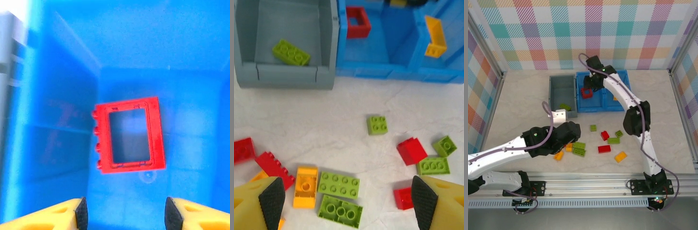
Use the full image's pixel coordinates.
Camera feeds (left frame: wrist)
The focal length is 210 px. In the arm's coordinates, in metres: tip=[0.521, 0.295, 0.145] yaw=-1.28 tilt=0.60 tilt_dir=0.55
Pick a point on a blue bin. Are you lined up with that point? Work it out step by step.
Blue bin: pixel (55, 107)
Going straight down, the gripper lands at: (146, 178)
Gap right in the picture: about -0.057 m
Gap up in the picture: about 0.058 m
Picture right, in the arm's axes = (cos(yaw), sin(yaw)) = (cos(-1.28), sin(-1.28)) = (0.287, -0.958)
Picture up, in the arm's axes = (-sin(yaw), cos(yaw)) = (0.958, 0.287)
Move = gap right * picture right + gap up * picture up = -0.057 * (0.287, -0.958) + 0.058 * (0.958, 0.287) = (0.039, 0.071) m
Goal = tip + move = (0.521, 0.295) + (0.039, 0.071) = (0.560, 0.366) m
Distance to move = sqrt(0.039^2 + 0.071^2) = 0.081 m
Lined up (within 0.02 m)? 0.081 >= 0.02, so no
